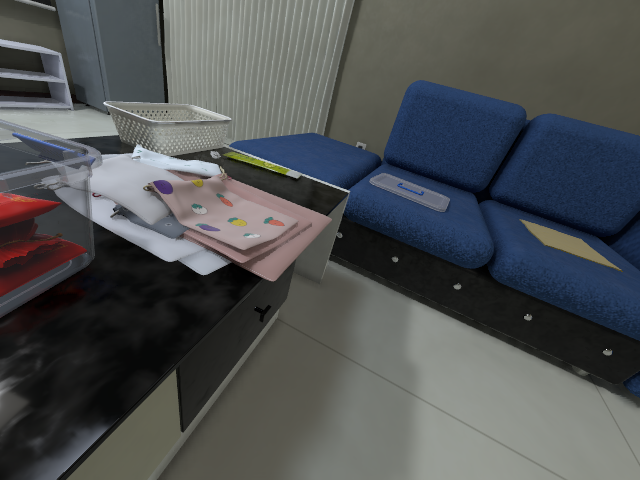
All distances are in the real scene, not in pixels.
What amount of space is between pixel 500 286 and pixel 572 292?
0.632 feet

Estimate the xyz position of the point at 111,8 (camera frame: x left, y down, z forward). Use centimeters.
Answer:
(161.7, -179.5, 200.8)

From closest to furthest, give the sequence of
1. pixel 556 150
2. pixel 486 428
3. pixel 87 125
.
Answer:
pixel 486 428 < pixel 556 150 < pixel 87 125

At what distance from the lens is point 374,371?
2.651ft

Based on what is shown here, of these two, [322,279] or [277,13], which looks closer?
[322,279]

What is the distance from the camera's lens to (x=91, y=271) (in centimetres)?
35.4

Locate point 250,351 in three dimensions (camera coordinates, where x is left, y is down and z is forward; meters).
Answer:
(0.201, 0.322, 0.748)

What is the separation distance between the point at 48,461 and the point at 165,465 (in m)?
0.426

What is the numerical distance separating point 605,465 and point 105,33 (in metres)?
3.611

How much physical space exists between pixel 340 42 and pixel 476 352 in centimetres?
216.0

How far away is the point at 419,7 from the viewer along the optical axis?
5.636 feet

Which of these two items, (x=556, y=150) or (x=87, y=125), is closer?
(x=556, y=150)

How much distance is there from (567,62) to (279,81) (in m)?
1.959

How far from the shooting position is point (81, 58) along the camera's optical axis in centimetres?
217.7

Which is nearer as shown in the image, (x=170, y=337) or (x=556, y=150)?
(x=170, y=337)

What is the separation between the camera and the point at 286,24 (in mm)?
1996

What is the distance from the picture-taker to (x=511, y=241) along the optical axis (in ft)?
3.093

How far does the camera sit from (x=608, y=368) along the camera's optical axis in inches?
36.50

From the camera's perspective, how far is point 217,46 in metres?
2.307

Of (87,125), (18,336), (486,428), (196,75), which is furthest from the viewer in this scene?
(196,75)

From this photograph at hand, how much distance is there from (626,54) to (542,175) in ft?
3.352

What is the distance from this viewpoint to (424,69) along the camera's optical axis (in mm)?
1836

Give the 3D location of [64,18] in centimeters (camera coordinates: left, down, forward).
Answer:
(205.3, -178.0, 208.0)
